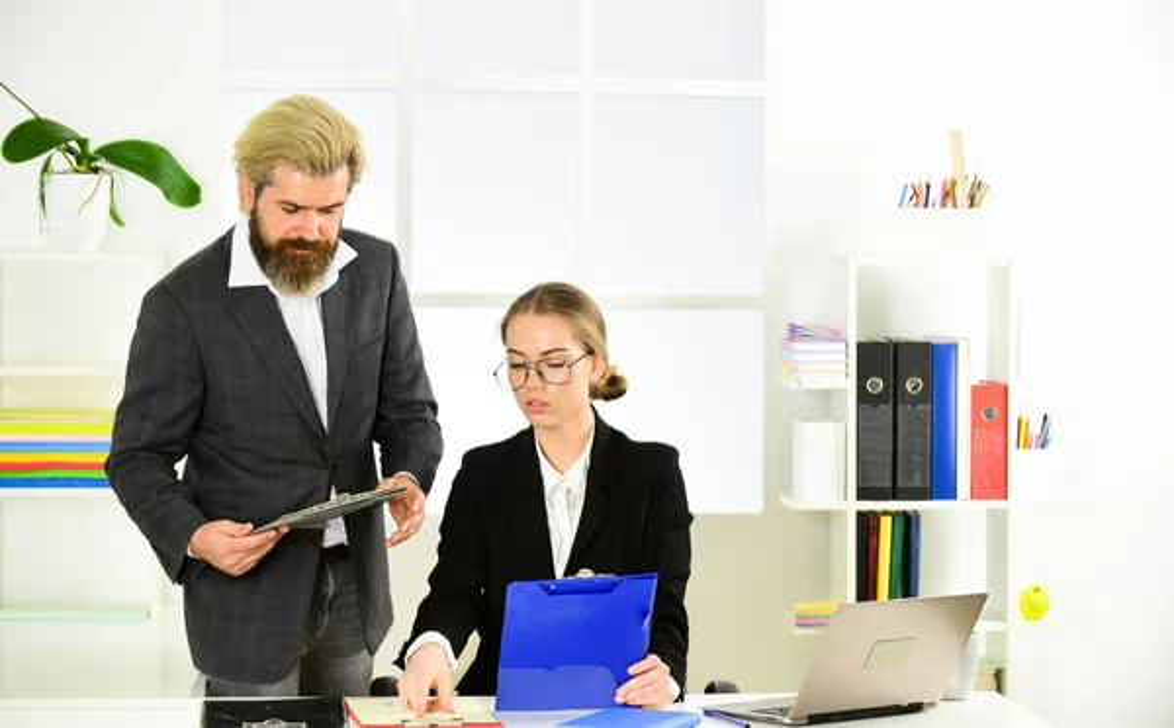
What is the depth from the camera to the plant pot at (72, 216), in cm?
427.0
